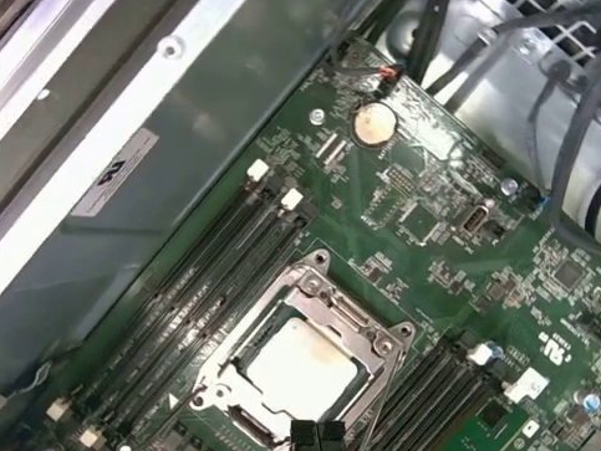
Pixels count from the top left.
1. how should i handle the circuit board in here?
hold it by its edges with the power off and ground yourself first, so static doesn't damage the parts.
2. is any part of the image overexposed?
yes, the shiny metal surfaces look washed out in places, like the top of the processor and the strip at the upper left.
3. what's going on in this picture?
it's a view down into an open computer case, showing a green motherboard with a processor held in a metal frame, memory slots on both sides, a round coin battery and some black cables.
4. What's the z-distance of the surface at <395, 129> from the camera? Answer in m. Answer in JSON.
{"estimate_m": 0.24}
